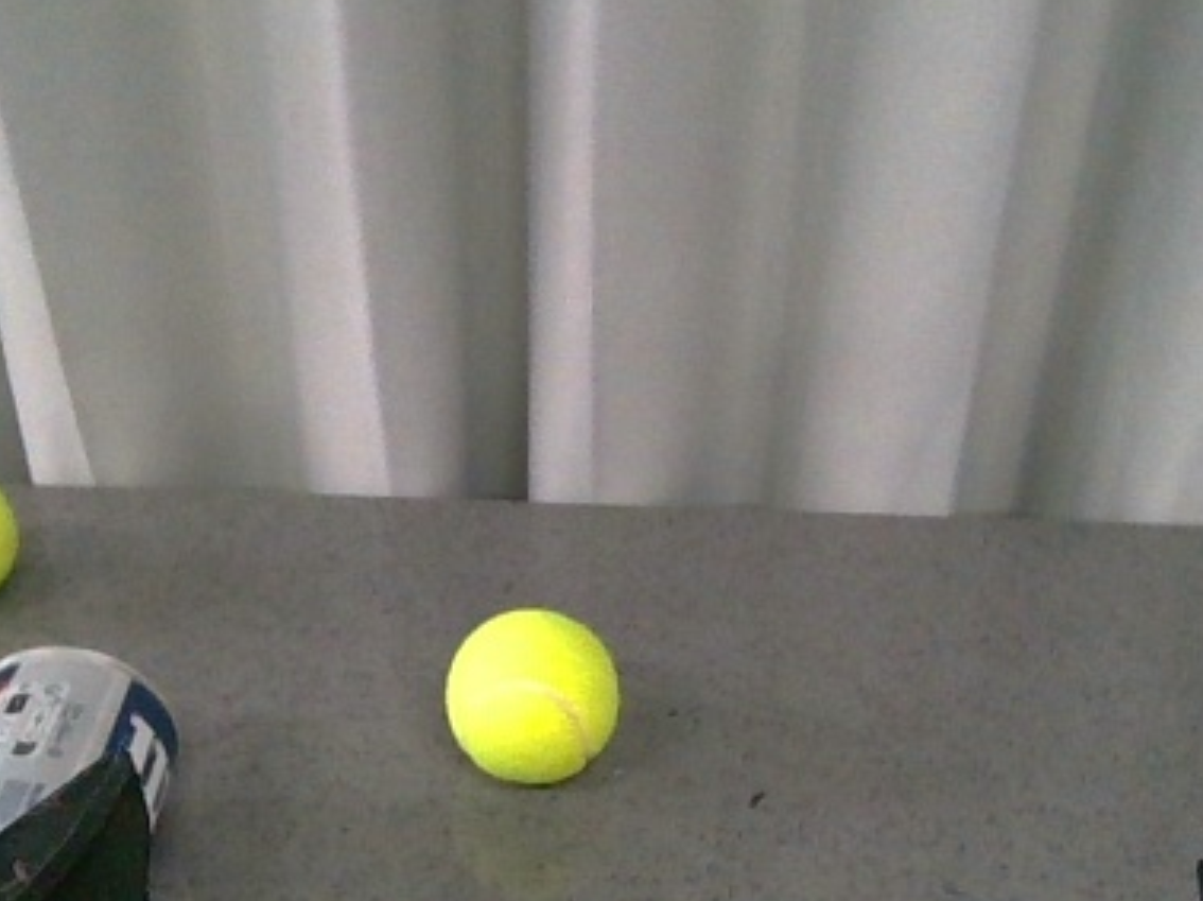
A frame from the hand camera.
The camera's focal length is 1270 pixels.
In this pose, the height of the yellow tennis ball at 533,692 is 6.4 cm.
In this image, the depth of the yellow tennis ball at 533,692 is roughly 47.3 cm.
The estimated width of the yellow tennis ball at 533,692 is 6.5 cm.
